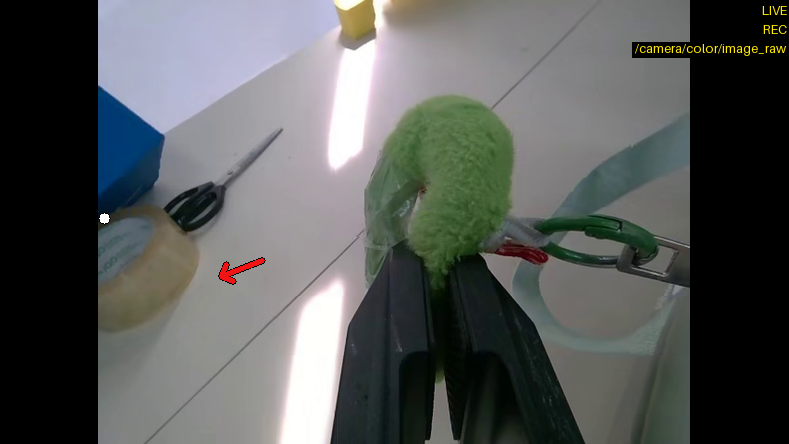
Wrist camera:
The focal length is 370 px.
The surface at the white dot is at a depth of 0.365 m.
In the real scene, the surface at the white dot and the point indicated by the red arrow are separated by 0.150 m, point to point.
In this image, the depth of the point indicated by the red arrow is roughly 0.332 m.
